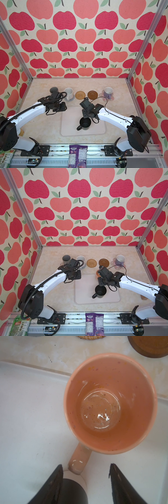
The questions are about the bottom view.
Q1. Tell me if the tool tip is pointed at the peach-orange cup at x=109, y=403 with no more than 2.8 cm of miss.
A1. nope

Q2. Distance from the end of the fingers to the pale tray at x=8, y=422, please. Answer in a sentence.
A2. I'd put it at 18.7 cm.

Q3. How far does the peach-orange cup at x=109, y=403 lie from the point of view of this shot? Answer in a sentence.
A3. It's 17.3 cm away.

